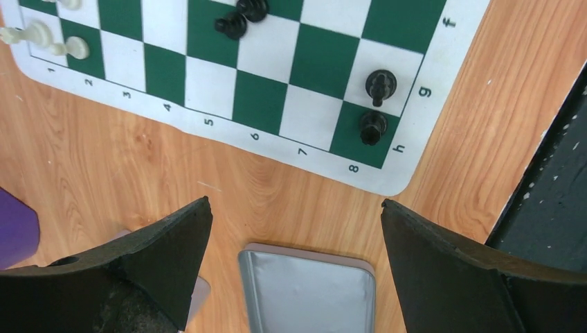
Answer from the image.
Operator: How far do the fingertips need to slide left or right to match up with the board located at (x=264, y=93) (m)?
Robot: 0.022 m left.
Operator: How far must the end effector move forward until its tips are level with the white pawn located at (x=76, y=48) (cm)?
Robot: 13.1 cm.
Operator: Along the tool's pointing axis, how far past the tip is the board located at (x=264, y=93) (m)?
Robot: 0.086 m.
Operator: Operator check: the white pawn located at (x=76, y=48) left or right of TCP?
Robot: Left.
